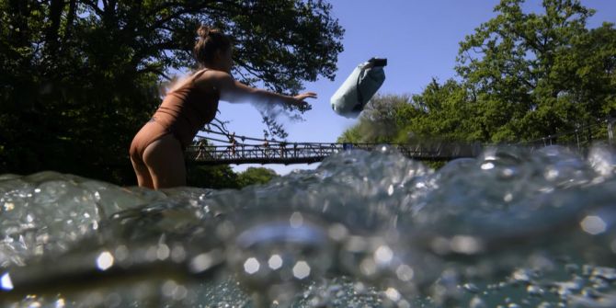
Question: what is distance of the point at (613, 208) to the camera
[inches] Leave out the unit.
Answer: 95.3

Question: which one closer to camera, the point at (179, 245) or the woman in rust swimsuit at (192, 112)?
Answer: point at (179, 245)

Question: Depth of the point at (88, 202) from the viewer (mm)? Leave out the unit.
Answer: 2882

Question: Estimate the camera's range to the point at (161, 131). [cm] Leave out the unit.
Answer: 471.1

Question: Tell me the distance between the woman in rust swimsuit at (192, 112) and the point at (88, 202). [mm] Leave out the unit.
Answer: 1936

